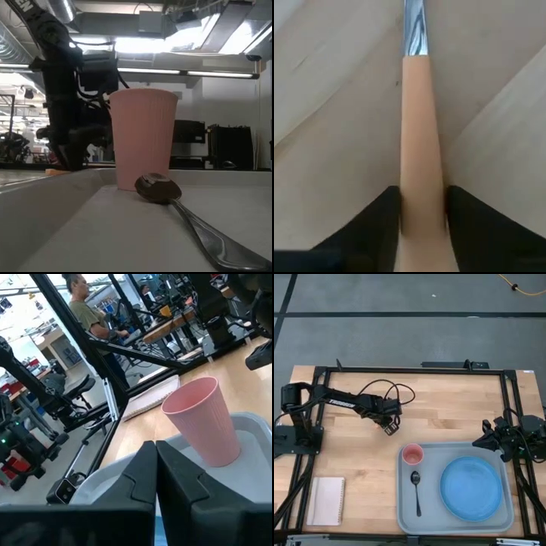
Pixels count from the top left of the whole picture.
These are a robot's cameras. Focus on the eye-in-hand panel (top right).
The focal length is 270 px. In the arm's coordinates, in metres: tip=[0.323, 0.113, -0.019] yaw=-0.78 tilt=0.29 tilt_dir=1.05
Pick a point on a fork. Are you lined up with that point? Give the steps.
Fork: pixel (418, 151)
Going straight down, the gripper lands at: (421, 201)
Offset right in the image ≈ -0.002 m
Offset up in the image ≈ 0.021 m
Image right, in the arm's axes = (cos(yaw), sin(yaw)) = (cos(-0.78), sin(-0.78)) = (0.711, -0.703)
Image up, in the arm's axes = (-sin(yaw), cos(yaw)) = (0.703, 0.711)
Move = offset right × image right + offset up × image up = -0.002 × (0.711, -0.703) + 0.021 × (0.703, 0.711) = (0.013, 0.016) m
New position = tip + move = (0.323, 0.113) + (0.013, 0.016) = (0.336, 0.129) m
Length of the move = √(0.013² + 0.016²) = 0.021 m
Lined up (within 0.02 m)? 0.021 ≥ 0.02, so no
